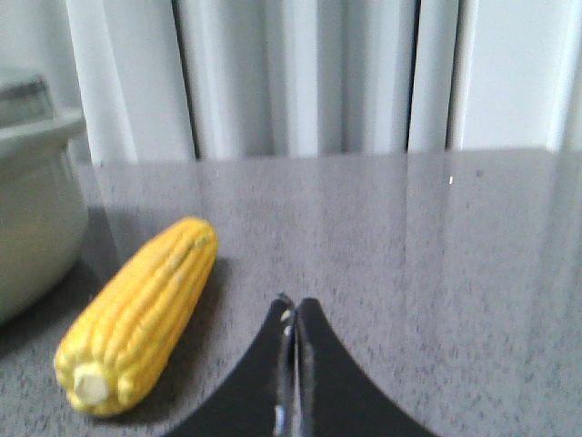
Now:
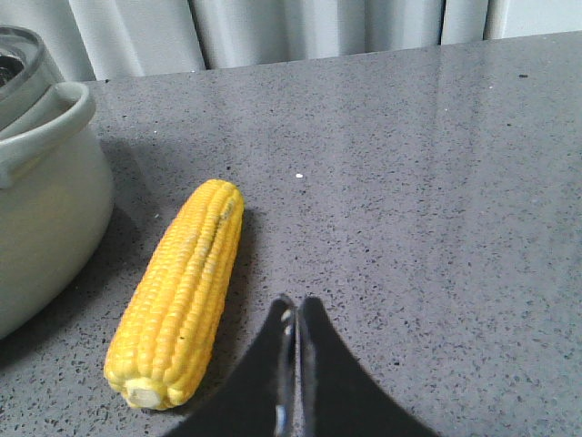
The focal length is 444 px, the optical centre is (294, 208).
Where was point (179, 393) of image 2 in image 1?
[129, 386]
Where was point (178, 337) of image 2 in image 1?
[138, 326]
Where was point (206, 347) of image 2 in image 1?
[165, 346]
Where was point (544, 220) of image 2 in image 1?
[501, 273]
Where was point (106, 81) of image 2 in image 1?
[101, 165]
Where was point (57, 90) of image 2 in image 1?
[61, 119]
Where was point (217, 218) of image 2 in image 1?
[191, 244]
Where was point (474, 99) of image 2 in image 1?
[436, 188]
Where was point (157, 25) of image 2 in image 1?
[157, 118]
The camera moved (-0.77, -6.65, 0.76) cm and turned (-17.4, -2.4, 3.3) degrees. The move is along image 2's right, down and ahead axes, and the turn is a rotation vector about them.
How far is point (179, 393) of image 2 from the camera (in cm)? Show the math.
Match in image 1: (129, 386)
Lens distortion: small
With the camera's turn undone = (129, 386) rotated by (17.4, 2.4, -3.3) degrees = (167, 249)
Parallax in y = 249 - 393 = -144 px
Pixels from centre = 249 - 208 = 41 px
Depth = (focal length · move down - pixels from centre · move ahead) / parallax = (444 · (-6.65) - 41 · 0.76) / (-144) = (-2952.6 - 31.16) / (-144) = -2983.76 / (-144) = 20.7 cm
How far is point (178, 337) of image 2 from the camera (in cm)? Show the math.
Match in image 1: (138, 326)
Lens distortion: small
With the camera's turn undone = (138, 326) rotated by (17.4, 2.4, -3.3) degrees = (167, 196)
Parallax in y = 196 - 337 = -141 px
Pixels from centre = 196 - 208 = -12 px
Depth = (focal length · move down - pixels from centre · move ahead) / parallax = (444 · (-6.65) - (-12) · 0.76) / (-141) = (-2952.6 - (-9.12)) / (-141) = -2943.48 / (-141) = 20.9 cm
